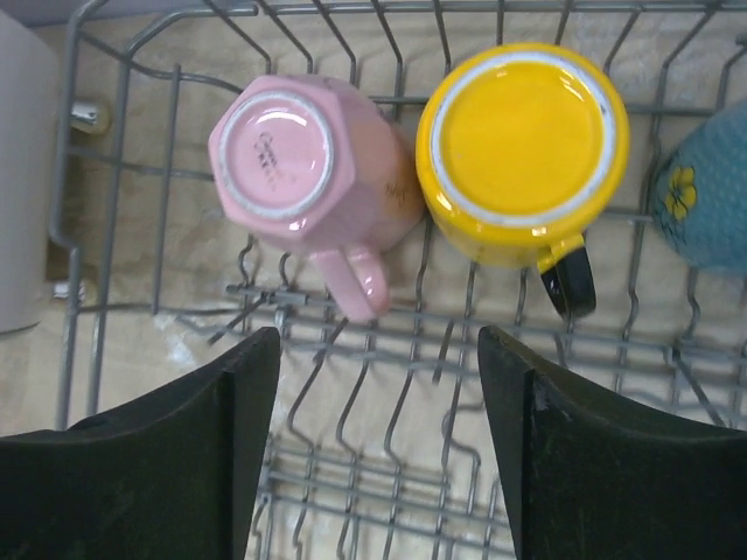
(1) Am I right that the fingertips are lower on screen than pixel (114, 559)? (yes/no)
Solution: No.
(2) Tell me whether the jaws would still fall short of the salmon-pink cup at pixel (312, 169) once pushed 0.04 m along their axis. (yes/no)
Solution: Yes
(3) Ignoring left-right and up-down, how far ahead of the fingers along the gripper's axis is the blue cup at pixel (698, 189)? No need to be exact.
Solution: 7 cm from the fingertips.
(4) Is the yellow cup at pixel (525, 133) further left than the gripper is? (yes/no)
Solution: No
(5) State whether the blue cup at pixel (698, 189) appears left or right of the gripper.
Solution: That's right.
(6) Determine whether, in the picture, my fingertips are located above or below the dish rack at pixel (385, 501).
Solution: The fingertips appear above the dish rack at pixel (385, 501) in the picture.
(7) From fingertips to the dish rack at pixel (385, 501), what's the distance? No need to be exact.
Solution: I estimate 18 cm.
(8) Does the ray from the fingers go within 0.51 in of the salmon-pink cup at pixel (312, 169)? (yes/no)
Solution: No
